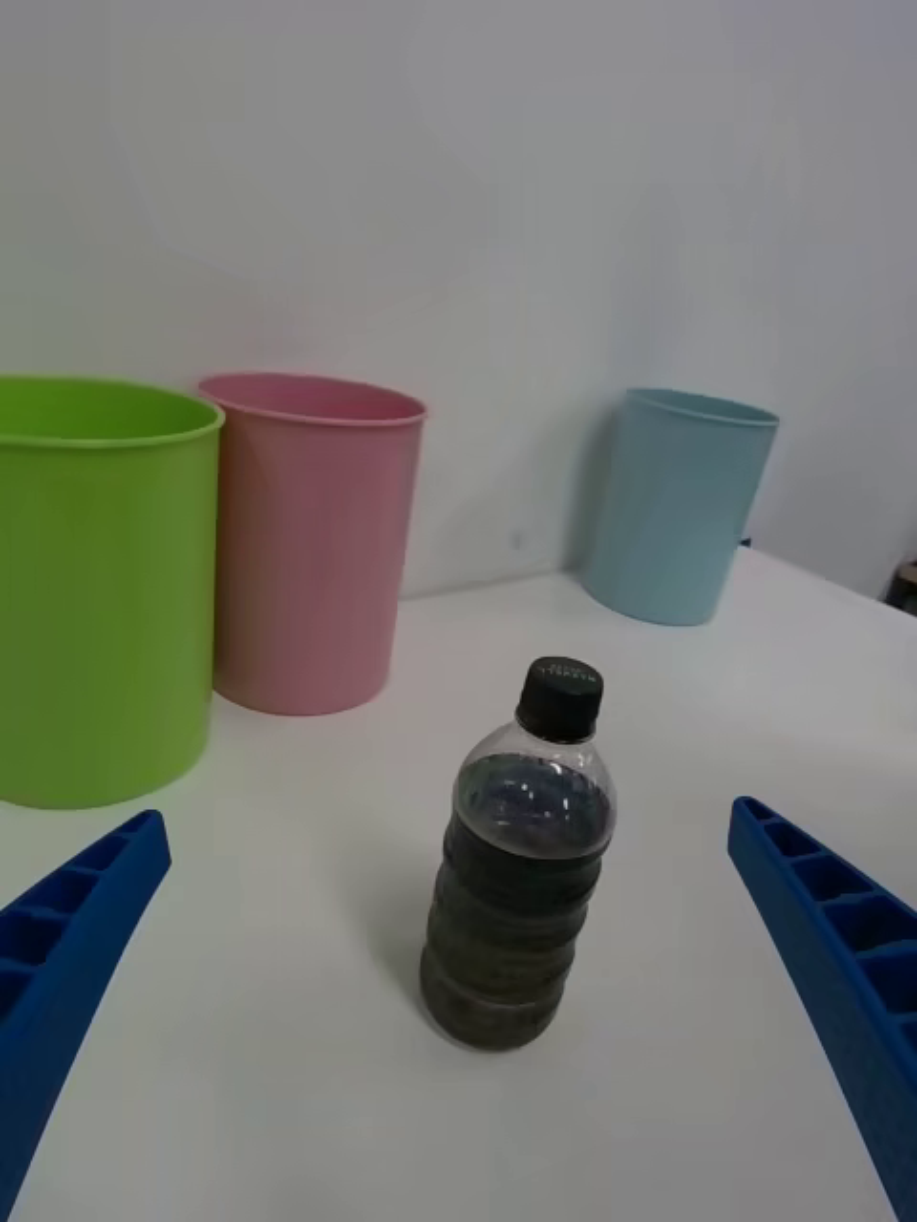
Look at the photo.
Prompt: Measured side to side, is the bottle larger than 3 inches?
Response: No.

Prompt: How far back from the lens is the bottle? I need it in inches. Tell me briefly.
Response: In this image, the depth of the bottle is roughly 11.6 inches.

